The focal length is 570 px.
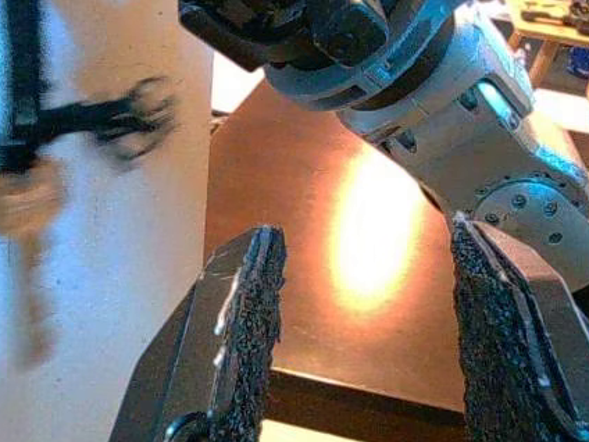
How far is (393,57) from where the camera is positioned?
137mm

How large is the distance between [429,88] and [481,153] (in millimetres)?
32

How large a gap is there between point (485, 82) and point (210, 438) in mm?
130

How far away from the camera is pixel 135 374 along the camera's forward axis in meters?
0.08

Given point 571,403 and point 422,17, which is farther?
point 422,17

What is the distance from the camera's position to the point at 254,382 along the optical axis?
0.287 ft

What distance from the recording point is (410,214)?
0.62 metres

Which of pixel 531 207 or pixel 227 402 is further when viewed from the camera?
pixel 531 207

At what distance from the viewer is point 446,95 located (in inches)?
6.16

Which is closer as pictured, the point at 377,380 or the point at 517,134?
the point at 517,134

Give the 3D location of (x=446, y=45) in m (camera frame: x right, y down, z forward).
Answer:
(0.041, -0.047, 0.148)

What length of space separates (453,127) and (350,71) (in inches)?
1.90

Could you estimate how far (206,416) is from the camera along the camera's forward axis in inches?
2.69

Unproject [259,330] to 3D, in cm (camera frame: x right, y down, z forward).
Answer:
(-0.6, 1.7, 9.3)

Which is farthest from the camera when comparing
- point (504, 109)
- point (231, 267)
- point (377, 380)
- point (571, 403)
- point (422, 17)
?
point (377, 380)

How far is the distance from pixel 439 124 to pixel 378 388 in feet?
0.91

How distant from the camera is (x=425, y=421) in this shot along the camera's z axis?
40.1 cm

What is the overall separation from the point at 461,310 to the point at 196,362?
54 millimetres

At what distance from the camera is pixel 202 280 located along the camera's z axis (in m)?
0.09

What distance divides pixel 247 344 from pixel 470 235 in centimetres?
4.4

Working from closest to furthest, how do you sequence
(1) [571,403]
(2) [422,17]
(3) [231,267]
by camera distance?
(1) [571,403], (3) [231,267], (2) [422,17]

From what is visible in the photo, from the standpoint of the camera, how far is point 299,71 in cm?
14.1

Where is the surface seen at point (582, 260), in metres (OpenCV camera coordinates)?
(0.103, 0.014, 0.201)
